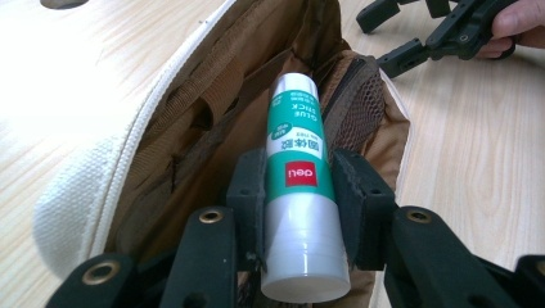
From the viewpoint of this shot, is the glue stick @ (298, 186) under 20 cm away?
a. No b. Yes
b

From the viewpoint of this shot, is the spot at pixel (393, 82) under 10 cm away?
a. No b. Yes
a

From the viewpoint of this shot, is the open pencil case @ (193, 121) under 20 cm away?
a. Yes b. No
a

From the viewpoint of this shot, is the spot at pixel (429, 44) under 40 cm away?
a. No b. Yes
b

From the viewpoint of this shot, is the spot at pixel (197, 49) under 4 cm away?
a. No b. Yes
a

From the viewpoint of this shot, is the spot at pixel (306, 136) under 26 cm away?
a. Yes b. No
a

